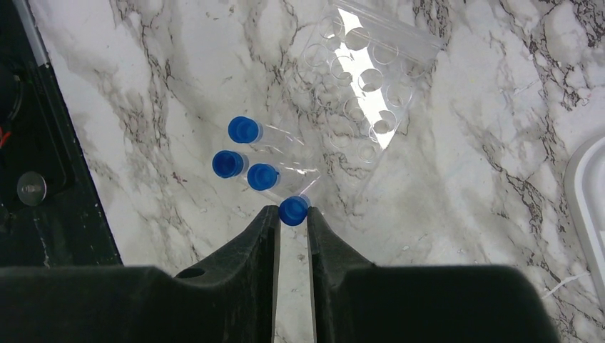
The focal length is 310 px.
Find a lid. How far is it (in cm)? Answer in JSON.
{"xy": [245, 131], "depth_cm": 14.5}
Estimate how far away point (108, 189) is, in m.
0.258
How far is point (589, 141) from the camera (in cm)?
19.4
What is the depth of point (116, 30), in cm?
25.6
